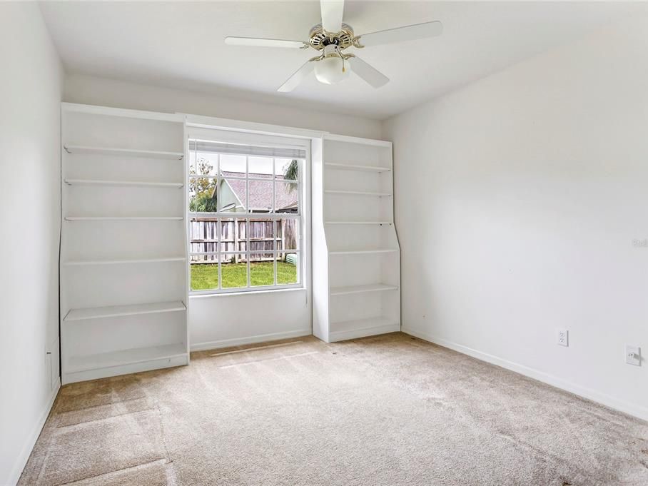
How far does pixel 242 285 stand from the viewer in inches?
161

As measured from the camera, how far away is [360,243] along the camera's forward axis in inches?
181

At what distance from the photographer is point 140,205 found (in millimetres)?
3395

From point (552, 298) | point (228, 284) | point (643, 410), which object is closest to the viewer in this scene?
point (643, 410)

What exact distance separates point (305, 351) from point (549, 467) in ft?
7.36

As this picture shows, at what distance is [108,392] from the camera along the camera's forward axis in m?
2.75

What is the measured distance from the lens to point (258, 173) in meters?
4.14

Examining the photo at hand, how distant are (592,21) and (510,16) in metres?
0.57

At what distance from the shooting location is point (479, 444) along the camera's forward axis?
214 centimetres

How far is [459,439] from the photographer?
2190 mm

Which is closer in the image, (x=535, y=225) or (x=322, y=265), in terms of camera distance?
(x=535, y=225)

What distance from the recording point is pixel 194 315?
373 cm

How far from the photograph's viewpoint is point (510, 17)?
8.17ft

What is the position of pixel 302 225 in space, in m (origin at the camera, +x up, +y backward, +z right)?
(0.21, -4.37, -0.25)

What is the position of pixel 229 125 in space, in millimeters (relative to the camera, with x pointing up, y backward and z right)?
(1156, -3650, -932)

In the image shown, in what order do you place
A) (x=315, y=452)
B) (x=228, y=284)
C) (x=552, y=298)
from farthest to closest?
(x=228, y=284), (x=552, y=298), (x=315, y=452)

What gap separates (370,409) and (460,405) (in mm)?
626

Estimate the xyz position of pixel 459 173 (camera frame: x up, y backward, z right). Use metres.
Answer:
(0.68, -3.76, 1.32)

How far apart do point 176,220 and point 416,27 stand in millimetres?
2577

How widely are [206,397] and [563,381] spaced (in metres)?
2.66

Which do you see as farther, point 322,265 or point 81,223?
point 322,265

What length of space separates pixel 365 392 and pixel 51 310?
93.7 inches
